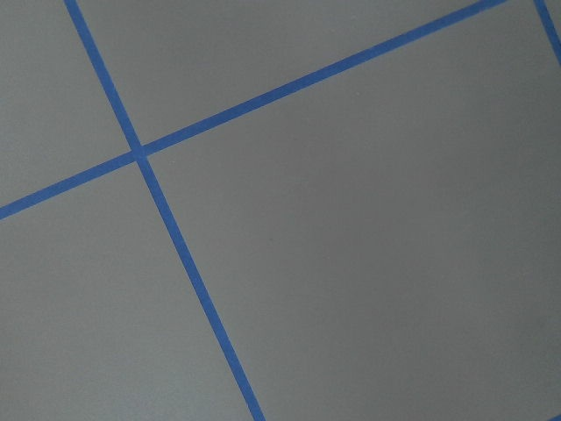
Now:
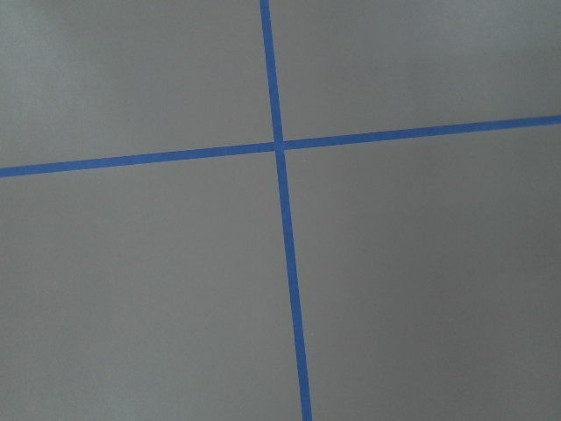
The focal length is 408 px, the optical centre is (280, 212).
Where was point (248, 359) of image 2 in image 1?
[184, 394]
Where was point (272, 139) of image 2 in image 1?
[128, 149]
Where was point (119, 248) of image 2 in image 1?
[1, 326]
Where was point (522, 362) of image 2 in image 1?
[473, 301]
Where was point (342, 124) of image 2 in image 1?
[202, 106]
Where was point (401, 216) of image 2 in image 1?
[301, 188]
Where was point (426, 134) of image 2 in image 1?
[301, 87]
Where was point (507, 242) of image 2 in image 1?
[423, 180]
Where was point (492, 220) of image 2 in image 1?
[401, 161]
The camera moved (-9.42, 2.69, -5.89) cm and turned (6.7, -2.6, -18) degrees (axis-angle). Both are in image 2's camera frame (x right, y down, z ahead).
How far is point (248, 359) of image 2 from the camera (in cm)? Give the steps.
Match in image 1: (184, 394)
Lens distortion: small
With the camera's turn undone = (184, 394) rotated by (-6.7, 2.6, 18) degrees = (137, 412)
Shift in x = 137 − 248 = -111 px
Pixels from centre = 137 − 280 = -143 px
Depth = (focal length × move right − pixels from centre × move ahead) ÷ shift = (408 × (-9.42) − (-143) × (-5.89)) ÷ (-111) = (-3843.36 − 842.27) ÷ (-111) = -4685.63 ÷ (-111) = 42.2 cm
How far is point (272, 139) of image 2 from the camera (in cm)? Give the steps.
Match in image 1: (128, 149)
Lens distortion: small
With the camera's turn undone = (128, 149) rotated by (-6.7, 2.6, 18) degrees = (169, 157)
Shift in x = 169 − 272 = -103 px
Pixels from centre = 169 − 280 = -111 px
Depth = (focal length × move right − pixels from centre × move ahead) ÷ shift = (408 × (-9.42) − (-111) × (-5.89)) ÷ (-103) = (-3843.36 − 653.79) ÷ (-103) = -4497.15 ÷ (-103) = 43.7 cm
